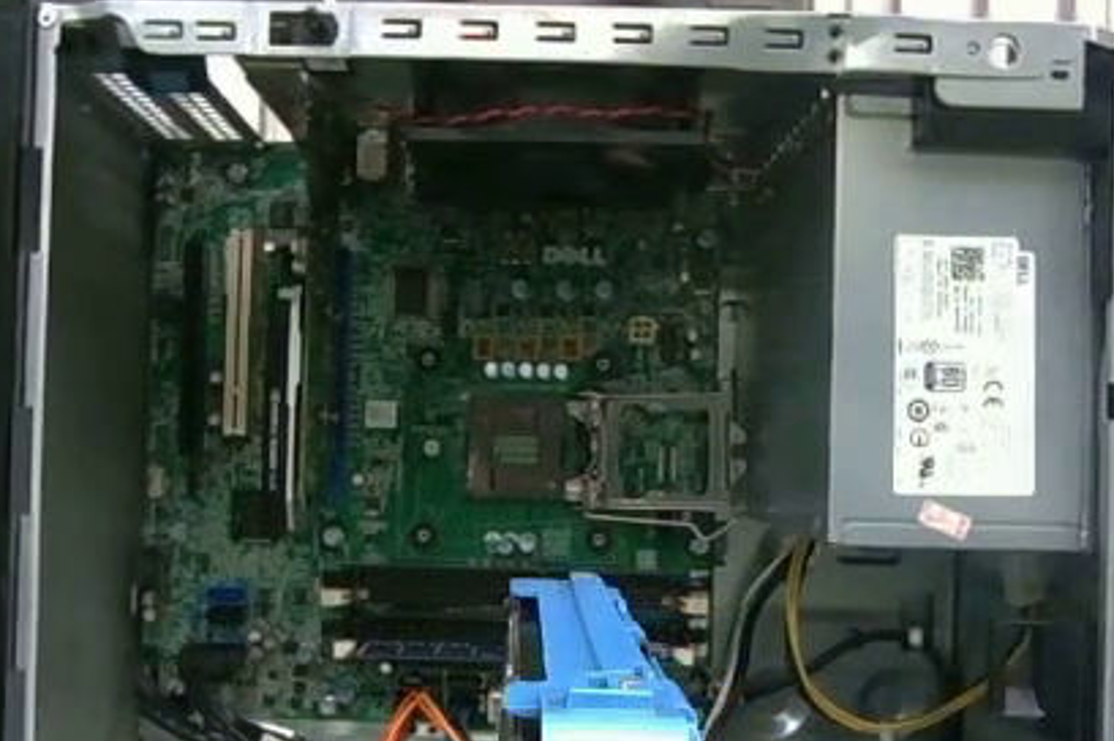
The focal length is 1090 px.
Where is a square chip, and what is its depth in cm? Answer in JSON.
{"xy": [516, 431], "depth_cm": 46.0}
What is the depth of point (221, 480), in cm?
46.0
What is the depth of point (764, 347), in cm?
41.9
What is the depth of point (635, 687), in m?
0.145
